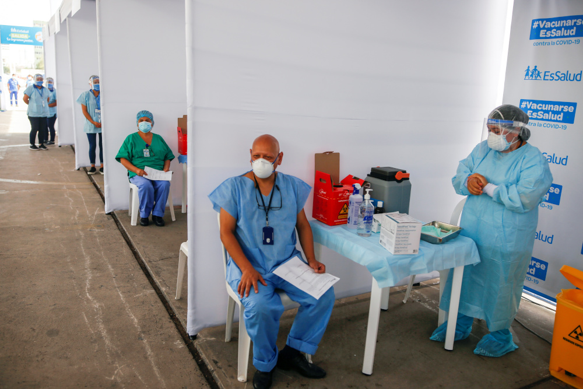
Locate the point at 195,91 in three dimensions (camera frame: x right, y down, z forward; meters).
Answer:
(-0.50, -0.53, 2.11)

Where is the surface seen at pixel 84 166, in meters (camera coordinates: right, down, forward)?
(-3.61, -0.49, 7.09)

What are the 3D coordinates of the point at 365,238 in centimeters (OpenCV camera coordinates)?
(40, 24, 222)

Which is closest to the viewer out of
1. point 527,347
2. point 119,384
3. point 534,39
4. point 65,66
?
point 119,384

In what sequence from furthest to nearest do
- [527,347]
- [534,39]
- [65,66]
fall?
[65,66], [534,39], [527,347]

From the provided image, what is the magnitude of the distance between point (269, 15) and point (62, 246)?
280 cm

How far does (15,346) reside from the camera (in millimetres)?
2221

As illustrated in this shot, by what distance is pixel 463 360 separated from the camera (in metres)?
2.32

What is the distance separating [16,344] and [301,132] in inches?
78.7

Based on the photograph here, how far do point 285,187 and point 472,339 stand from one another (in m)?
1.54

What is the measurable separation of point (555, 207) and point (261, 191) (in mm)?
2218

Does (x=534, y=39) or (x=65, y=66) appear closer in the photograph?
(x=534, y=39)

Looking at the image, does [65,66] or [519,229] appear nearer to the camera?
[519,229]

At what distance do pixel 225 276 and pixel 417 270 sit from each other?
0.98 meters

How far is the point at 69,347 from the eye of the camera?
2240mm

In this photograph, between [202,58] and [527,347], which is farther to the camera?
[527,347]

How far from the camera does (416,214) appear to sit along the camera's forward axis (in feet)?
10.2

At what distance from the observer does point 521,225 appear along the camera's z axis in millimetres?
2240

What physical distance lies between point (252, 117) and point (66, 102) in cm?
774

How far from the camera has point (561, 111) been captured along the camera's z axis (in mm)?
2854

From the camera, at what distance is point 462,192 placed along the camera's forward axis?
8.16 feet

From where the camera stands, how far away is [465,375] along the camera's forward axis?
2182mm

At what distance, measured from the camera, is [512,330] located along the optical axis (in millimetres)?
2682
